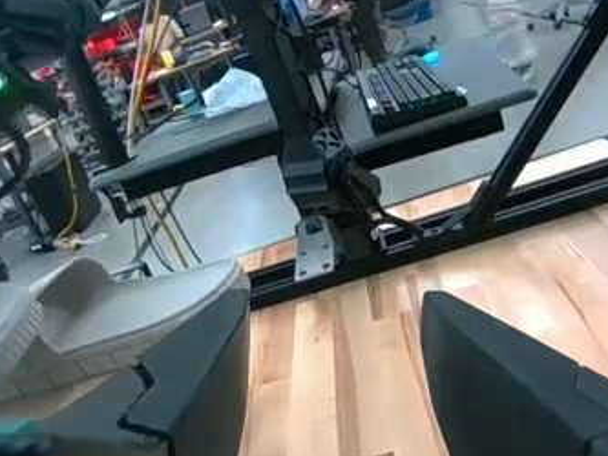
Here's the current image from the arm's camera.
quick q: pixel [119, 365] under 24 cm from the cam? No.
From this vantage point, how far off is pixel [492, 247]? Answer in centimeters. 67 cm.
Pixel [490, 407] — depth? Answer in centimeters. 8 cm.
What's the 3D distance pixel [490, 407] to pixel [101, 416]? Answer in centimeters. 5 cm.
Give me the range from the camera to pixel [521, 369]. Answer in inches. 3 in.
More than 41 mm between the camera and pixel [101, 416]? Yes.
